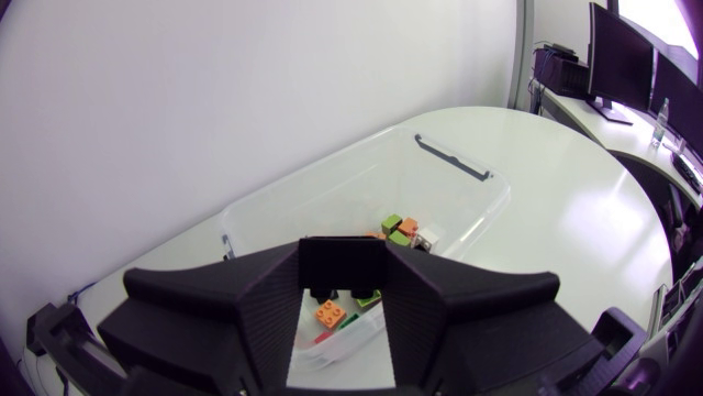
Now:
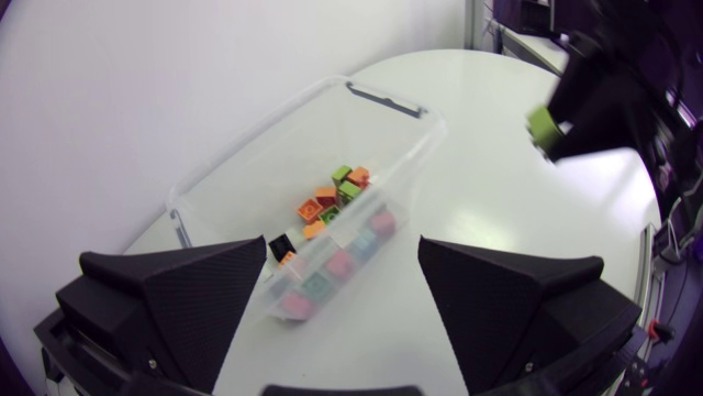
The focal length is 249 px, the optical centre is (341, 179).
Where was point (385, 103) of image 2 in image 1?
[450, 161]
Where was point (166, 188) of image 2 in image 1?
[200, 202]
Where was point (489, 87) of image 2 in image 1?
[530, 149]
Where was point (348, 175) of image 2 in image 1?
[399, 225]
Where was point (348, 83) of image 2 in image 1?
[417, 135]
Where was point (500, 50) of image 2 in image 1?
[537, 109]
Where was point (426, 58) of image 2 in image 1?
[472, 114]
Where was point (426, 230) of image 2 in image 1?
hidden
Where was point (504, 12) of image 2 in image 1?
[545, 72]
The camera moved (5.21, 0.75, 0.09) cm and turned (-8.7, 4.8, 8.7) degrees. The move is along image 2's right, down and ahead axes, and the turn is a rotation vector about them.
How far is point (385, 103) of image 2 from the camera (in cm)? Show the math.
Match in image 1: (450, 161)
Lens distortion: too large to triangulate
Depth: about 29.7 cm
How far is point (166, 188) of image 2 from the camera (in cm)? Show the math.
Match in image 1: (200, 202)
Lens distortion: too large to triangulate
Depth: about 46.5 cm
